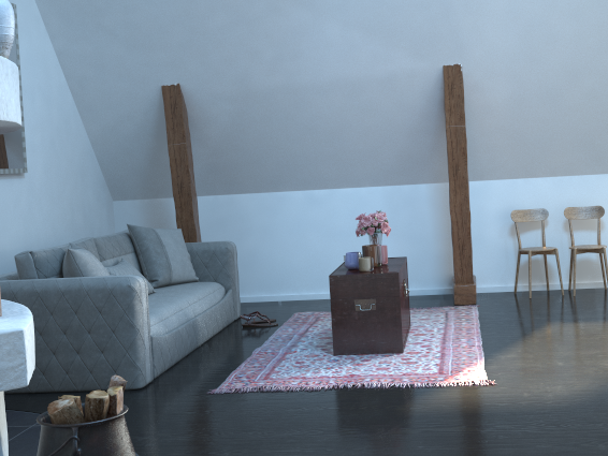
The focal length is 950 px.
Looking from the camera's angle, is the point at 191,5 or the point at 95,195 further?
the point at 95,195

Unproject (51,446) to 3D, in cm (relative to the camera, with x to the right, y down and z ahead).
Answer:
(-89, 77, 343)

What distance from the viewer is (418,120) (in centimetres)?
760

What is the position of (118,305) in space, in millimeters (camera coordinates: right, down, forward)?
(-997, 415, 5201)

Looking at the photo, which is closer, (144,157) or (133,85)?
(133,85)

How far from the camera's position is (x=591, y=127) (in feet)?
24.6

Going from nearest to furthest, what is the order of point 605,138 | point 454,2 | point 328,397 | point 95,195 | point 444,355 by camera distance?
1. point 328,397
2. point 444,355
3. point 454,2
4. point 605,138
5. point 95,195

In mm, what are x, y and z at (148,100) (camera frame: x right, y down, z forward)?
(-1247, -1029, 7684)

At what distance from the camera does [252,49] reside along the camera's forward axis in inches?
285

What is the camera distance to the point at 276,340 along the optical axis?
6.43 m

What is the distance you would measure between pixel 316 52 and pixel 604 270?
2.97m

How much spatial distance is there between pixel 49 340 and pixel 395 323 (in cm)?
199

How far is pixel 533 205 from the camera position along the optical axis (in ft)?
26.0

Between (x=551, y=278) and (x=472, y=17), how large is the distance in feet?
7.87

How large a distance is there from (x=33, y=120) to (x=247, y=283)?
2.38 metres

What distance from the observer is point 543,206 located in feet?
26.0

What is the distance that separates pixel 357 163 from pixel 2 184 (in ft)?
9.47

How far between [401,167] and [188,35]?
2083 mm

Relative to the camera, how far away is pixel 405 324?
20.0 feet

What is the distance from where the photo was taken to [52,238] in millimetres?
7246

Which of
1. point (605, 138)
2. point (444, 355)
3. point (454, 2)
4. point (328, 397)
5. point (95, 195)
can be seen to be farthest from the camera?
point (95, 195)

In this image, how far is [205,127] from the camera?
7829mm

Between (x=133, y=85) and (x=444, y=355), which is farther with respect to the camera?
(x=133, y=85)
